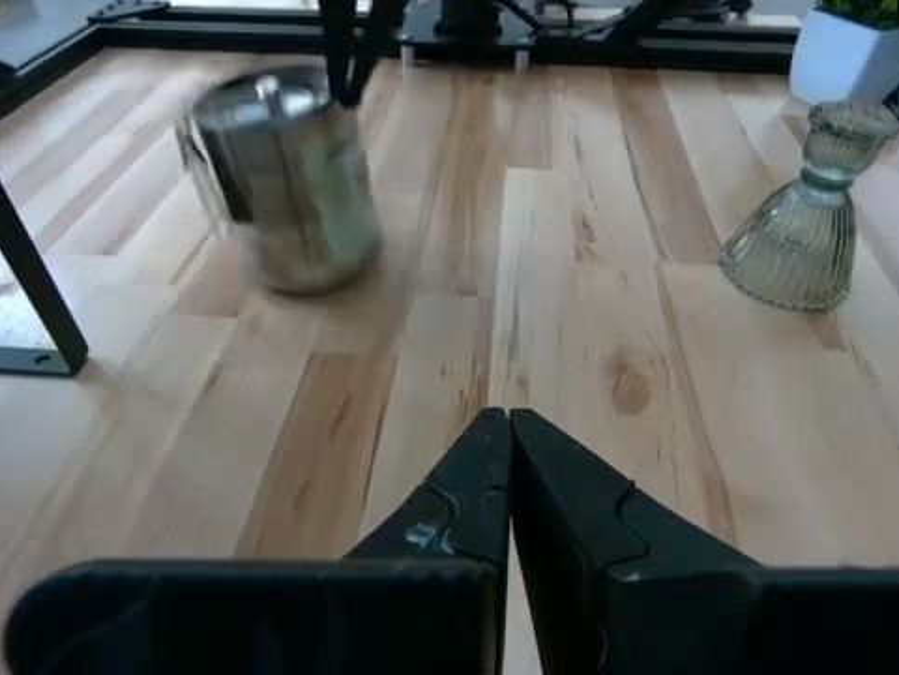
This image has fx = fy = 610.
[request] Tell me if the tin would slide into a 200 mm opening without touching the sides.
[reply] yes
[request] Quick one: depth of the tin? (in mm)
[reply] 286 mm
